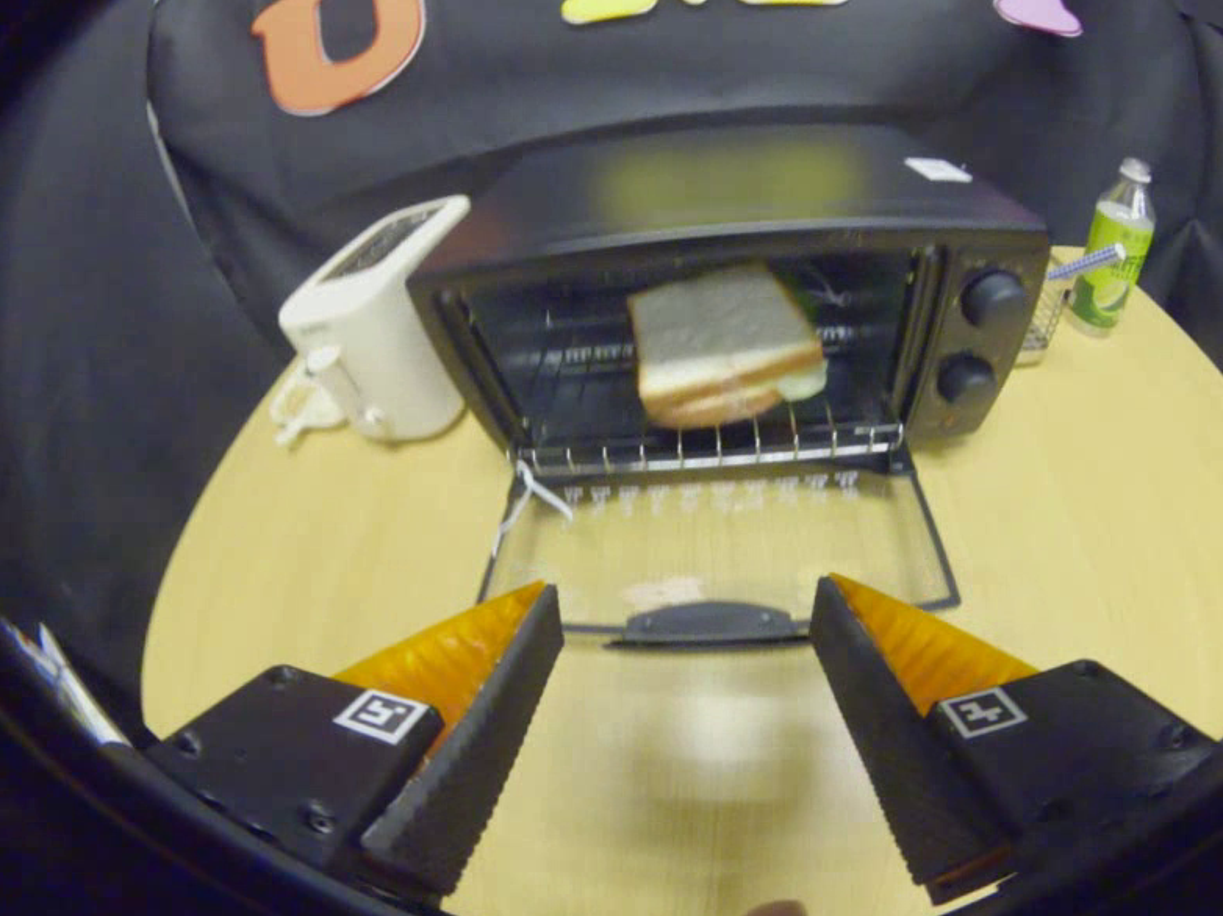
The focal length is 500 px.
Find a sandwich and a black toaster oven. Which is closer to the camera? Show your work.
Sandwich: at (731, 355), depth ≈ 27.4 cm
Black toaster oven: at (898, 246), depth ≈ 20.5 cm
Comparison: 20.5 < 27.4
Answer: black toaster oven
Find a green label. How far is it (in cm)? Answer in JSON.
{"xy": [1100, 285], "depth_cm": 35.1}
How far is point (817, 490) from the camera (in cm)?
31.4
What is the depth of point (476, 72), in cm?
44.1
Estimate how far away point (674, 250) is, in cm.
21.2
